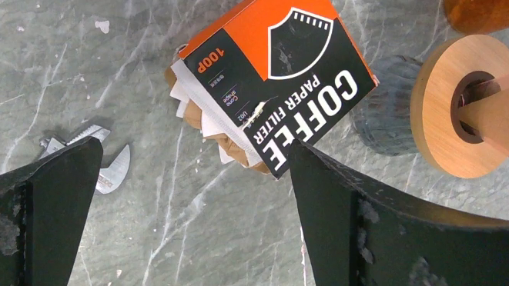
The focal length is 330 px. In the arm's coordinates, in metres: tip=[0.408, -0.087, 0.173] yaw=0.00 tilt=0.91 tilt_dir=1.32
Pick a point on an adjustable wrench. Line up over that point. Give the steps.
Adjustable wrench: at (116, 171)
Going straight down, the gripper lands at: (145, 121)
Error right in the picture ≈ -0.026 m
Error up in the picture ≈ -0.041 m
Picture right, in the arm's axes = (cos(yaw), sin(yaw)) = (cos(0.00), sin(0.00)) = (1.000, 0.000)
Picture up, in the arm's axes = (-sin(yaw), cos(yaw)) = (0.000, 1.000)
Move = error right * picture right + error up * picture up = -0.026 * (1.000, 0.000) + (-0.041) * (0.000, 1.000) = (-0.026, -0.041) m
Target = tip + move = (0.408, -0.087) + (-0.026, -0.041) = (0.382, -0.128) m
Length of the move = sqrt((-0.026)^2 + (-0.041)^2) = 0.049 m
Lined up before moving (within 0.02 m)? 0.049 >= 0.02, so no
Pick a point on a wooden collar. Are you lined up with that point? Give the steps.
Wooden collar: at (440, 111)
Going straight down, the gripper lands at: (145, 121)
Error right in the picture ≈ 0.216 m
Error up in the picture ≈ 0.014 m
Picture right, in the arm's axes = (cos(yaw), sin(yaw)) = (cos(0.00), sin(0.00)) = (1.000, 0.000)
Picture up, in the arm's axes = (-sin(yaw), cos(yaw)) = (0.000, 1.000)
Move = error right * picture right + error up * picture up = 0.216 * (1.000, 0.000) + 0.014 * (0.000, 1.000) = (0.216, 0.014) m
Target = tip + move = (0.408, -0.087) + (0.216, 0.014) = (0.624, -0.073) m
Length of the move = sqrt(0.216^2 + 0.014^2) = 0.216 m
Lined up (within 0.02 m)? 0.216 >= 0.02, so no
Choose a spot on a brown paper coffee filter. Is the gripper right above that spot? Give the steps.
Brown paper coffee filter: at (505, 122)
Going straight down, the gripper lands at: (145, 121)
Error right in the picture ≈ 0.233 m
Error up in the picture ≈ 0.007 m
Picture right, in the arm's axes = (cos(yaw), sin(yaw)) = (cos(0.00), sin(0.00)) = (1.000, 0.000)
Picture up, in the arm's axes = (-sin(yaw), cos(yaw)) = (0.000, 1.000)
Move = error right * picture right + error up * picture up = 0.233 * (1.000, 0.000) + 0.007 * (0.000, 1.000) = (0.233, 0.007) m
Target = tip + move = (0.408, -0.087) + (0.233, 0.007) = (0.641, -0.080) m
Length of the move = sqrt(0.233^2 + 0.007^2) = 0.233 m
Lined up (within 0.02 m)? 0.233 >= 0.02, so no
